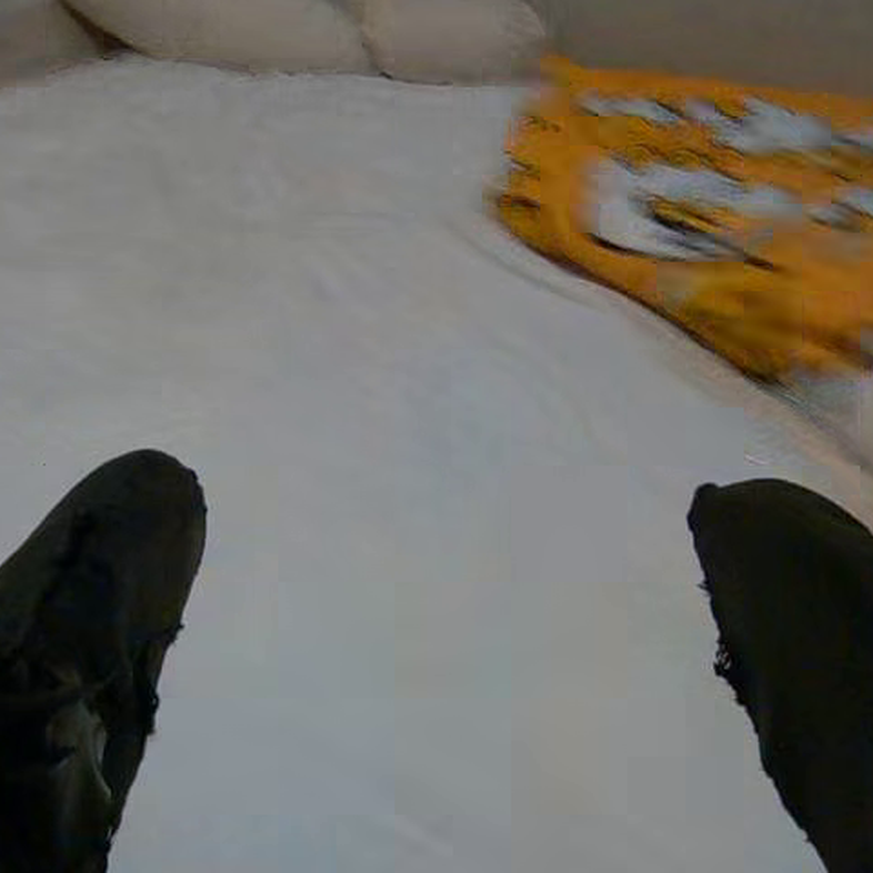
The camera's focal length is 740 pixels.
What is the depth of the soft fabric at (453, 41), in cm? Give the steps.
Physical size ~ 25.9 cm
Opposite edges: (366, 41), (542, 41)
Size in the image = 542 - 366 = 176 px
Depth = focal length * physical size / size in the image = 740 * 25.9 / 176 = 108.9 cm
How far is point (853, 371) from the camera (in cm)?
41.8
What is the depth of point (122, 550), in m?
0.08
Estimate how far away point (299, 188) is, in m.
0.73
